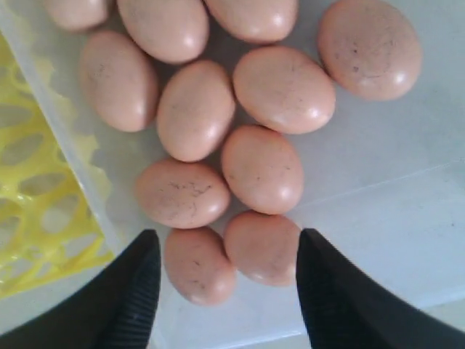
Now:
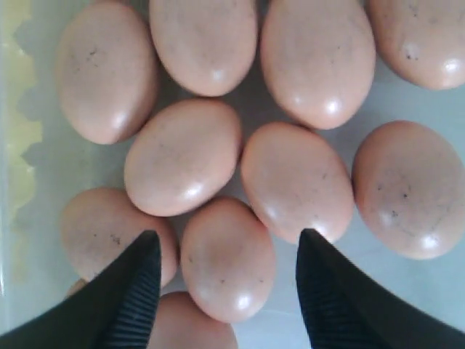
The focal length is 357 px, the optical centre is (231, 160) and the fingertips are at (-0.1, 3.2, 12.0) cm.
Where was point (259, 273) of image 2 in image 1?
[283, 163]
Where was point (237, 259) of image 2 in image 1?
[262, 159]
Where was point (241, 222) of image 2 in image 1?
[256, 135]
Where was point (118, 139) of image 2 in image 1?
[146, 123]
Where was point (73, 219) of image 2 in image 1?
[142, 188]
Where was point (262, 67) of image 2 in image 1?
[215, 17]
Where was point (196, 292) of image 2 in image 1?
[246, 198]
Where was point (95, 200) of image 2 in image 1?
[152, 170]
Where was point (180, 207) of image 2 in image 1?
[209, 146]
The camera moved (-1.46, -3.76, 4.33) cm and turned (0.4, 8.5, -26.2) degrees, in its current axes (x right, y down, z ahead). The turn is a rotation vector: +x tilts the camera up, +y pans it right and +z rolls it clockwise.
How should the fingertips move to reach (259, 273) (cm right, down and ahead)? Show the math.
Match in image 1: (283, 163)
Lens distortion: small
Without the rotation = (283, 163) rotated by (-0.4, -8.5, 26.2) degrees = (224, 176)
Disparity in y = 176 - 273 = -97 px
Pixels from centre = 176 - 160 = 16 px
Depth = (focal length * move down - pixels from centre * move ahead) / disparity = (357 * (-3.76) - 16 * 4.33) / (-97) = (-1342.32 - 69.28) / (-97) = -1411.6 / (-97) = 14.6 cm
Right of the camera = (x - centre x) * depth / focal length = (259 - 231) * 14.6 / 357 = 1.1 cm
Down from the camera = (y - centre y) * depth / focal length = (273 - 160) * 14.6 / 357 = 4.6 cm
From the fingertips = (right, down, depth) - fingertips = (1.1, 4.6, 14.6) - (-0.1, 3.2, 12.0) = (1.2, 1.4, 2.6) cm
Would the fingertips close on that exact spot? no
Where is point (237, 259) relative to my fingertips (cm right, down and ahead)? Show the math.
Match in image 1: (262, 159)
Lens distortion: small
Without the rotation = (262, 159) rotated by (-0.4, -8.5, 26.2) degrees = (207, 163)
Disparity in y = 163 - 259 = -96 px
Pixels from centre = 163 - 160 = 3 px
Depth = (focal length * move down - pixels from centre * move ahead) / disparity = (357 * (-3.76) - 3 * 4.33) / (-96) = (-1342.32 - 12.99) / (-96) = -1355.31 / (-96) = 14.1 cm
Right of the camera = (x - centre x) * depth / focal length = (237 - 231) * 14.1 / 357 = 0.2 cm
Down from the camera = (y - centre y) * depth / focal length = (259 - 160) * 14.1 / 357 = 3.9 cm
From the fingertips = (right, down, depth) - fingertips = (0.2, 3.9, 14.1) - (-0.1, 3.2, 12.0) = (0.3, 0.7, 2.1) cm
Would the fingertips close on that exact spot? no
